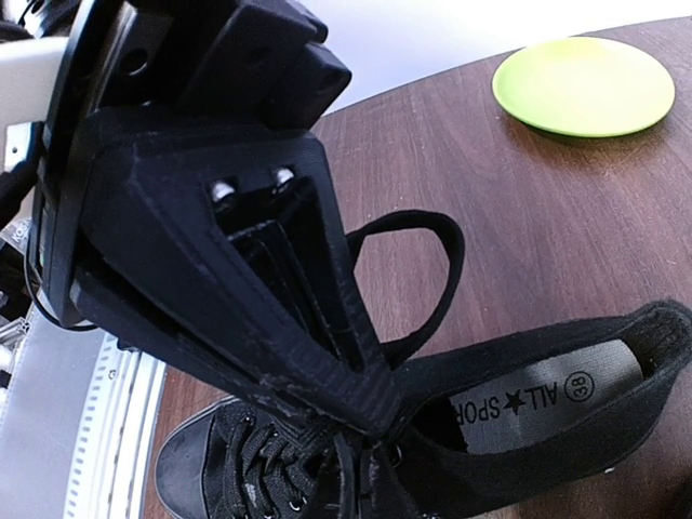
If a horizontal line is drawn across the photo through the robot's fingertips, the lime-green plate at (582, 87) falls above it.
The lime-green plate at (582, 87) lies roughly 12 in from the fingertips.
